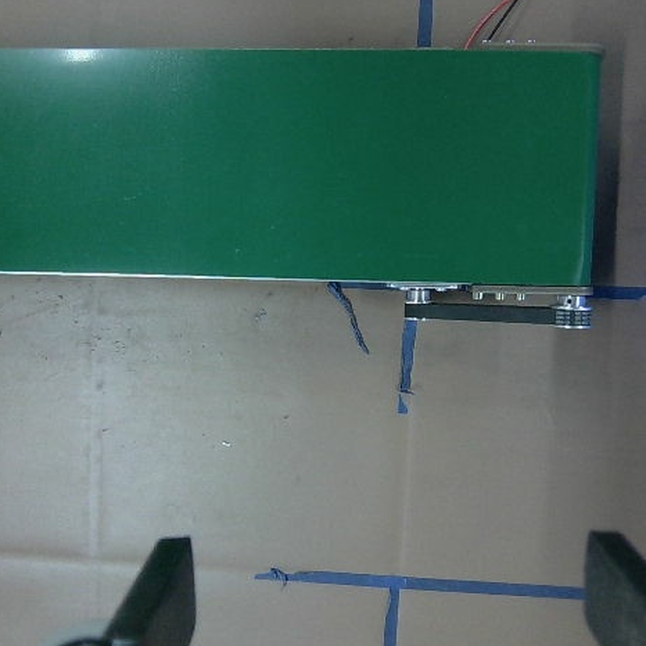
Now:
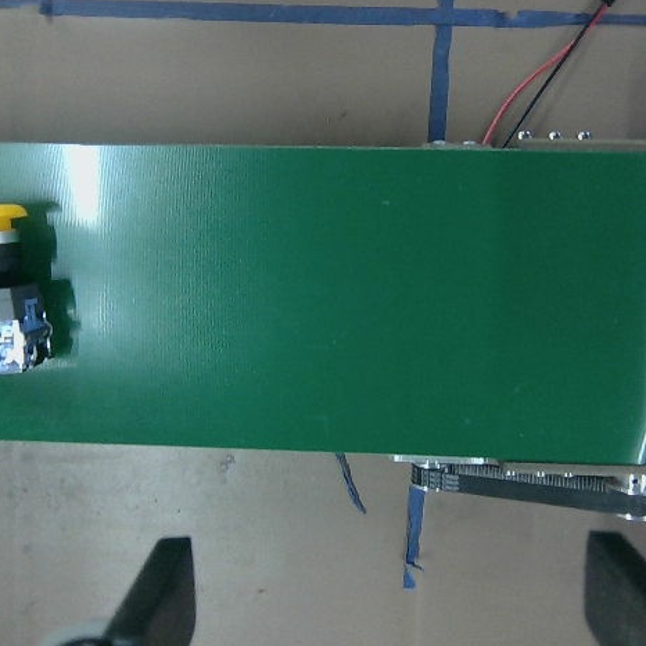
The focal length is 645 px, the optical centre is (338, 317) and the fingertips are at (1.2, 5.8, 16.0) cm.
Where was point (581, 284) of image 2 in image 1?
[527, 149]
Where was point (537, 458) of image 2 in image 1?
[497, 281]
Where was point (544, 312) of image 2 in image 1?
[498, 170]
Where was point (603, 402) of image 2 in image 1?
[546, 239]
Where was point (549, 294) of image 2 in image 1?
[502, 156]
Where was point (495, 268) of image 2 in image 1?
[458, 137]
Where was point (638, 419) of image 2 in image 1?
[572, 252]
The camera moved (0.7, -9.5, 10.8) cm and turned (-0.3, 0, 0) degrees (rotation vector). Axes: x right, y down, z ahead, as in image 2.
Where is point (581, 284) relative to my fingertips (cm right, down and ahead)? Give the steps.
Match in image 1: (527, 149)
Lens distortion: small
With the camera's turn undone = (527, 149) rotated by (0.3, 0, 0) degrees = (527, 145)
Disparity in y = 145 − 284 = -139 px
Pixels from centre = 145 − 317 = -172 px
Depth = (focal length × move down − pixels from centre × move ahead) ÷ disparity = (645 × (-9.5) − (-172) × 10.8) ÷ (-139) = (-6127.5 − (-1857.6)) ÷ (-139) = -4269.9 ÷ (-139) = 30.7 cm
Right of the camera = (x − centre x) × depth ÷ focal length = (581 − 338) × 30.7 ÷ 645 = 11.6 cm
Down from the camera = (y − centre y) × depth ÷ focal length = (284 − 317) × 30.7 ÷ 645 = -1.6 cm
From the fingertips = (right, down, depth) − fingertips = (11.6, -1.6, 30.7) − (1.2, 5.8, 16.0) = (10.4, -7.4, 14.7) cm
If I closed now, would that point be between the fingertips? no
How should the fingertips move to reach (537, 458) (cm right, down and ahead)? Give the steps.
Match in image 1: (497, 281)
Lens distortion: small
With the camera's turn undone = (497, 281) rotated by (0.3, 0, 0) degrees = (497, 278)
Disparity in y = 278 − 458 = -180 px
Pixels from centre = 278 − 317 = -39 px
Depth = (focal length × move down − pixels from centre × move ahead) ÷ disparity = (645 × (-9.5) − (-39) × 10.8) ÷ (-180) = (-6127.5 − (-421.2)) ÷ (-180) = -5706.3 ÷ (-180) = 31.7 cm
Right of the camera = (x − centre x) × depth ÷ focal length = (537 − 338) × 31.7 ÷ 645 = 9.8 cm
Down from the camera = (y − centre y) × depth ÷ focal length = (458 − 317) × 31.7 ÷ 645 = 6.9 cm
From the fingertips = (right, down, depth) − fingertips = (9.8, 6.9, 31.7) − (1.2, 5.8, 16.0) = (8.6, 1.1, 15.7) cm
If I closed now, would that point be between the fingertips? no
